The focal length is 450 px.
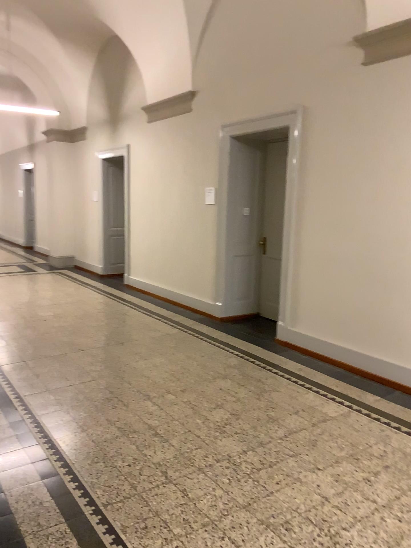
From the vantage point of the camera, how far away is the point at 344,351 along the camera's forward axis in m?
4.34

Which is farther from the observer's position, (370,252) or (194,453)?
(370,252)

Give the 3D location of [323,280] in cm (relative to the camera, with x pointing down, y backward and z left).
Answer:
(13, -456, -119)

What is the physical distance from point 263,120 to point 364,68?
1.21 m

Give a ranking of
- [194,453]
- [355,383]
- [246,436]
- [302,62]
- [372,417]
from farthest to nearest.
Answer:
1. [302,62]
2. [355,383]
3. [372,417]
4. [246,436]
5. [194,453]

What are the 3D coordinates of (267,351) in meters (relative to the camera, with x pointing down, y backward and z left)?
(0.88, -4.79, -0.66)

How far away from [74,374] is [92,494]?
174cm

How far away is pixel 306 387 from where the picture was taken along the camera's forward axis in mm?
3881

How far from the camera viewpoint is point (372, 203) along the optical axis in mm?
4031

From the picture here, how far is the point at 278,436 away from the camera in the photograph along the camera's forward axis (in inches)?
120

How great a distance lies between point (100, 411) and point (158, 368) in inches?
37.7

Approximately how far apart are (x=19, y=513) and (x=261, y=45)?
15.8 ft

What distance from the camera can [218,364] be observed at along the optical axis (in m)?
4.39

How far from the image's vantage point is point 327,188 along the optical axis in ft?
14.6

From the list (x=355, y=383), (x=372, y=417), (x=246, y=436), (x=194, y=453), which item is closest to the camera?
(x=194, y=453)

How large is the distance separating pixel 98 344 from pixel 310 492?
9.83 feet

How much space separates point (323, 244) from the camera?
14.9ft

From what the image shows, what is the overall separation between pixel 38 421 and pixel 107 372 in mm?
984

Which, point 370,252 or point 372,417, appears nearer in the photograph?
point 372,417

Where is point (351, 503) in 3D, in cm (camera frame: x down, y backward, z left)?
(124, -239, -77)

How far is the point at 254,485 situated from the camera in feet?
8.29

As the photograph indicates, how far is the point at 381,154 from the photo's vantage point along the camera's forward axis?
12.9 ft

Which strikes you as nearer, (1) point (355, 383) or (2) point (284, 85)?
(1) point (355, 383)
